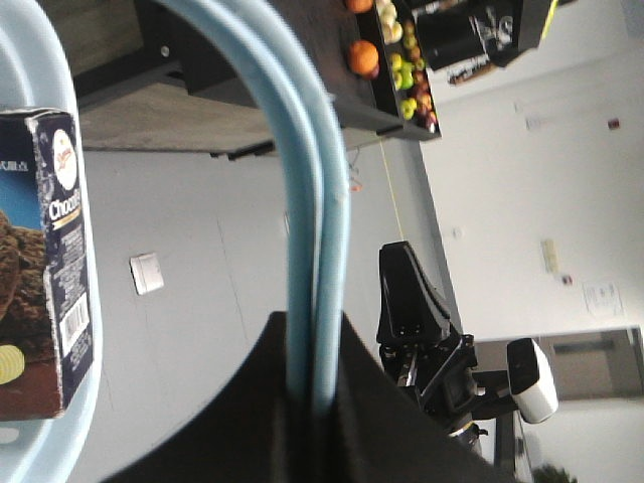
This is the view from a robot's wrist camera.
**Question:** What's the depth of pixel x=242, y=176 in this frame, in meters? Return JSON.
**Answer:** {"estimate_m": 2.154}

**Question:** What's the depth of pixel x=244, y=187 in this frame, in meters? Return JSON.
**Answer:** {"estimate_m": 2.139}

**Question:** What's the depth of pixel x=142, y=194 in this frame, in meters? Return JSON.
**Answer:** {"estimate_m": 1.539}

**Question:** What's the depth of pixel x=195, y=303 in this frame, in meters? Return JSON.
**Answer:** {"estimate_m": 1.659}

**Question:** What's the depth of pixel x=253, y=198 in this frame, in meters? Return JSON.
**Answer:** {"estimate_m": 2.195}

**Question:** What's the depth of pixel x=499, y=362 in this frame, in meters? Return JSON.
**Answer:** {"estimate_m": 0.407}

